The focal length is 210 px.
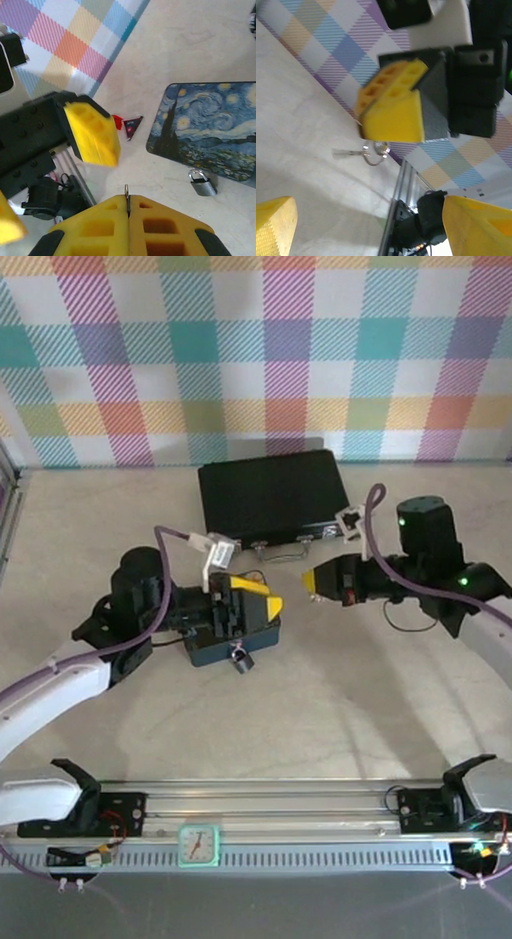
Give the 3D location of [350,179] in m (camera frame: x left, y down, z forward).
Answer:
(0.079, 0.123, 0.491)

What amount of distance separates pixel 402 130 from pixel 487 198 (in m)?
0.35

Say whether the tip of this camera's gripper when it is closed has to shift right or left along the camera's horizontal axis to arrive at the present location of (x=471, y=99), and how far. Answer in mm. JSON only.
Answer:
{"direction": "right", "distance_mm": 71}

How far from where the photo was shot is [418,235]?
0.44 meters

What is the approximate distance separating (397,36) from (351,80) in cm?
20.5

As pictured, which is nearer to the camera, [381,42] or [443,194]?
[443,194]

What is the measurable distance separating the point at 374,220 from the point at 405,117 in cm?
40.3

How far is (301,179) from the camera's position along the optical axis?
0.39 meters

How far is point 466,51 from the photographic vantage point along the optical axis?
0.514ft

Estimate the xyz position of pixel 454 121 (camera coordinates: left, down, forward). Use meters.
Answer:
(-0.055, -0.005, 0.171)

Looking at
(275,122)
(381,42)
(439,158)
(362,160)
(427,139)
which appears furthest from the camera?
(439,158)

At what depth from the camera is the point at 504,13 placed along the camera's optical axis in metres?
0.19

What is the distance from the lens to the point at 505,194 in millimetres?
393

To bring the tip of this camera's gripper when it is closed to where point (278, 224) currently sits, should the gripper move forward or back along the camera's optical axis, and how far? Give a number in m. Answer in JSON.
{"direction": "back", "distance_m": 0.019}

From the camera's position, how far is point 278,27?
68.8 cm

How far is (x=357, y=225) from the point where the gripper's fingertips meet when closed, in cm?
37.2

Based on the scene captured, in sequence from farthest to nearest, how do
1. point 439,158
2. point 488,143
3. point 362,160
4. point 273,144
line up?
point 439,158 → point 488,143 → point 362,160 → point 273,144

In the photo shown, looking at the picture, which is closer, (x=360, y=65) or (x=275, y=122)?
(x=275, y=122)

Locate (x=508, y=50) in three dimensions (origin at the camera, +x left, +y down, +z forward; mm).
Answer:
(-126, -79, 221)

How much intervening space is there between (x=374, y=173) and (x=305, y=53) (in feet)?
1.54

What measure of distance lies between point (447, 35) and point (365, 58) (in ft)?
1.79

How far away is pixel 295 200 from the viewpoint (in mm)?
354

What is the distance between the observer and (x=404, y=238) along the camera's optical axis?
1.505 feet

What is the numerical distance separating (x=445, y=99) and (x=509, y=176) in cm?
35.6

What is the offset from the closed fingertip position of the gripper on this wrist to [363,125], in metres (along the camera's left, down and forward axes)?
(0.006, -0.037, 0.033)

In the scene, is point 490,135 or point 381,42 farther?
point 381,42

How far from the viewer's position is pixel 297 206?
351 mm
